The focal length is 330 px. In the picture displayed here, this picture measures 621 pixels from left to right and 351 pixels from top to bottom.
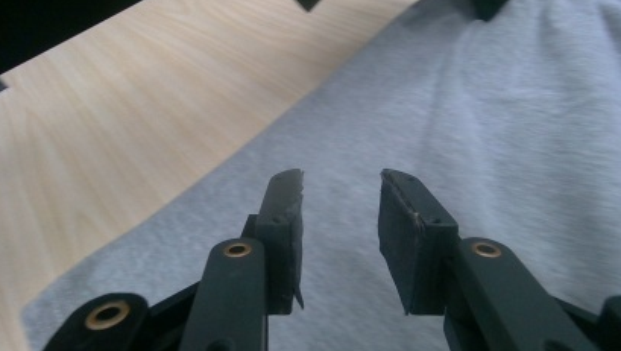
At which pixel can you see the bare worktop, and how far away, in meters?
(119,120), 0.249 meters

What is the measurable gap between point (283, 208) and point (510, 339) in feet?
0.17

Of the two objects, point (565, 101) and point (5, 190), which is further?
point (5, 190)

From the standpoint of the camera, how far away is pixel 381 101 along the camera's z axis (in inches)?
8.46

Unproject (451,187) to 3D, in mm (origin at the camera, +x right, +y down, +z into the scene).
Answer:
(74, 6, 173)

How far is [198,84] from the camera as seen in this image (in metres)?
0.26

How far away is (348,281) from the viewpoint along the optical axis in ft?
0.51

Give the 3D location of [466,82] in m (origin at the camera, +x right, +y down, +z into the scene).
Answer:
(0.099, -0.059, 0.208)

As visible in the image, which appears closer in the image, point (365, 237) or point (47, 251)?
point (365, 237)

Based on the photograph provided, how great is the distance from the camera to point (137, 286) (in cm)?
17.1

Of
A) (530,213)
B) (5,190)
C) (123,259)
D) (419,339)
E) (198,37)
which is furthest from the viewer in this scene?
(198,37)

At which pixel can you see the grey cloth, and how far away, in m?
[475,120], 0.193 m

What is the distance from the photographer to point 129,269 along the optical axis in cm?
17.7

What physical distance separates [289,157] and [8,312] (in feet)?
0.56

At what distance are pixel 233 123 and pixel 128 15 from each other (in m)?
0.23

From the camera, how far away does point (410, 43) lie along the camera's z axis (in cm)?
23.9

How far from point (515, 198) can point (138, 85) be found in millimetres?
279

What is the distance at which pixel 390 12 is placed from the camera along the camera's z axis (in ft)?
0.89

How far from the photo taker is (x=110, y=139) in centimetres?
23.9
